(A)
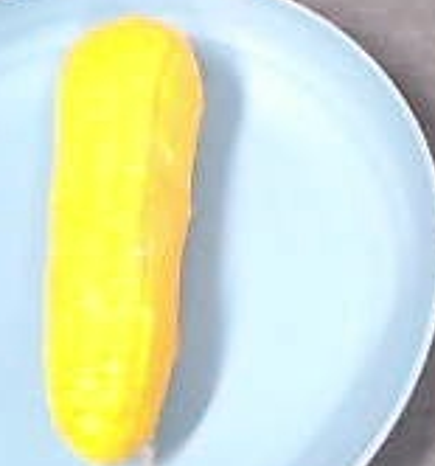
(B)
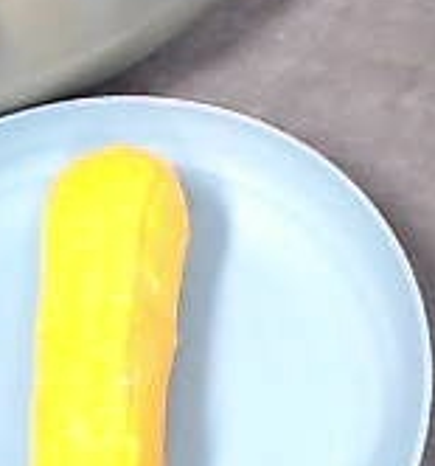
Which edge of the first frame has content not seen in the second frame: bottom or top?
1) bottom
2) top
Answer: 1
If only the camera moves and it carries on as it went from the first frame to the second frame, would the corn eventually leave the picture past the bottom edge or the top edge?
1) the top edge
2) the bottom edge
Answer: 2
